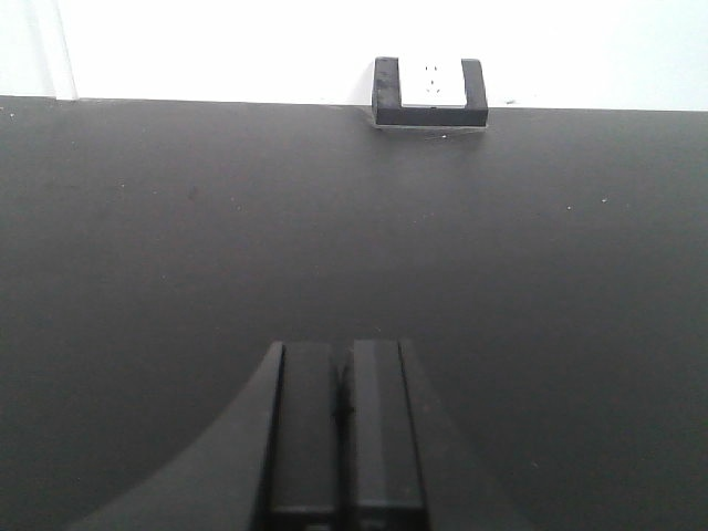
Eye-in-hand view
the surface at x=194, y=56 to the surface at x=70, y=76 dist (centimetres): 17.5
the surface at x=459, y=30 / the surface at x=113, y=344 distance (centimetres): 61.7
depth reading for the surface at x=509, y=29 (centimetres): 74.9
nearer the camera, the surface at x=540, y=156 or the surface at x=459, y=30: surface at x=540, y=156
real distance the surface at x=540, y=156 to the surface at x=509, y=29 (centimetres): 22.1
lens-to-surface at x=70, y=76 distance (centimetres): 76.4
